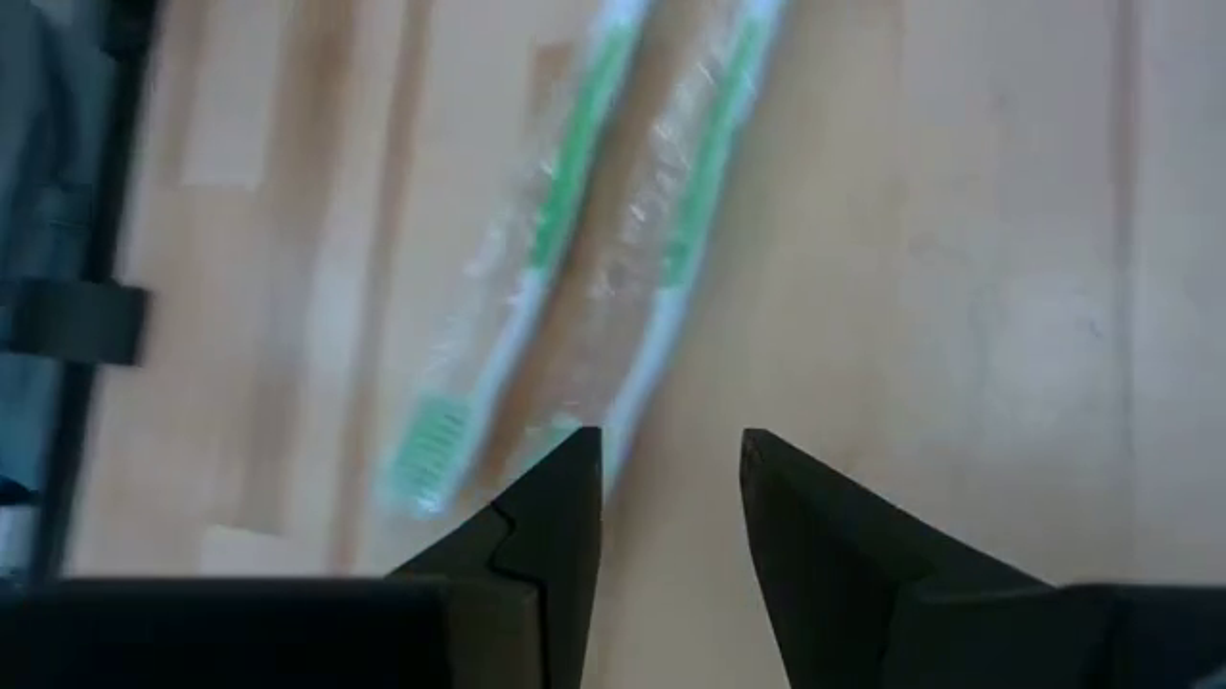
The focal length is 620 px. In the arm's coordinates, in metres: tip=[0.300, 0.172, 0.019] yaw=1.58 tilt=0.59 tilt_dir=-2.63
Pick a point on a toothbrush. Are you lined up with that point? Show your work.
Toothbrush: at (435, 458)
Going straight down, the gripper lands at: (704, 448)
Error right in the image ≈ -0.063 m
Error up in the image ≈ -0.002 m
Image right, in the arm's axes = (cos(yaw), sin(yaw)) = (cos(1.58), sin(1.58)) = (-0.009, 1.000)
Image up, in the arm's axes = (-sin(yaw), cos(yaw)) = (-1.000, -0.009)
Move = error right × image right + error up × image up = -0.063 × (-0.009, 1.000) + (-0.002) × (-1.000, -0.009) = (0.003, -0.063) m
Target = tip + move = (0.300, 0.172) + (0.003, -0.063) = (0.303, 0.109) m
Length of the move = √(0.003² + (-0.063)²) = 0.063 m
Lined up (within 0.02 m)? 0.063 ≥ 0.02, so no
